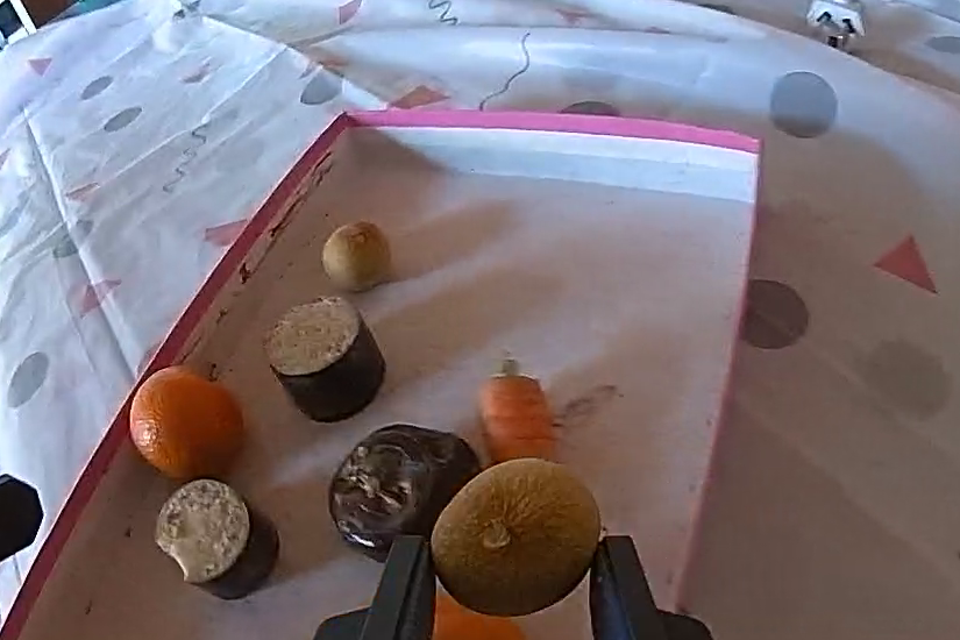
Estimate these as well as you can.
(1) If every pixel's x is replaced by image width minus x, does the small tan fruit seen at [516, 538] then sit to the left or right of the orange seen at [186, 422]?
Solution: left
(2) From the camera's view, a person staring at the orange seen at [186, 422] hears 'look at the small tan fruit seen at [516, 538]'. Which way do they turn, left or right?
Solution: right
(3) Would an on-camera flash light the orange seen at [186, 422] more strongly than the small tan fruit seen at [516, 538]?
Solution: no
